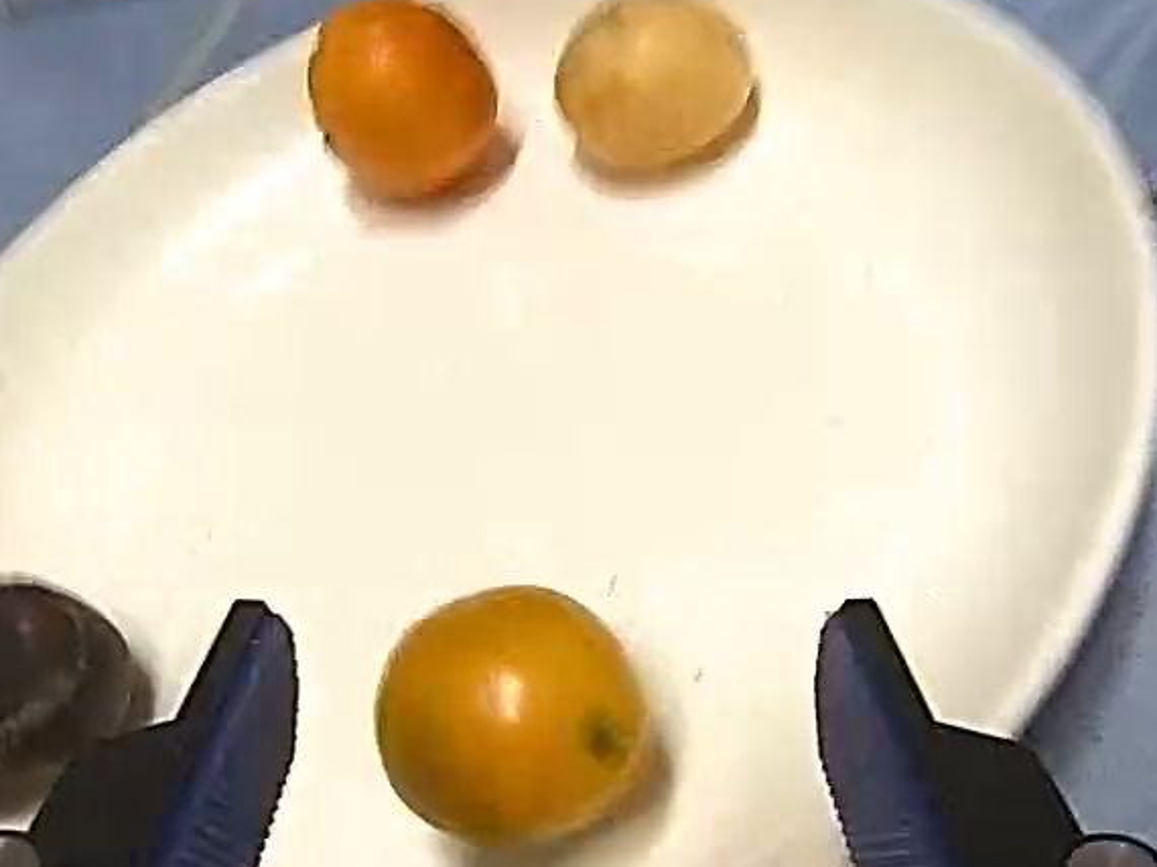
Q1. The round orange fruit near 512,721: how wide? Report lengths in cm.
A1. 3.7 cm or so.

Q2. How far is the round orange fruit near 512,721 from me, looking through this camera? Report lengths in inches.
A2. That's 6.2 in.

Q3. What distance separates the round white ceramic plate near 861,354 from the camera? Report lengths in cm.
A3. Maybe 22.2 cm.

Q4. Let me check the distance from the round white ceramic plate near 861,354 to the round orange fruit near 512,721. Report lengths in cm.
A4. approx 10.0 cm

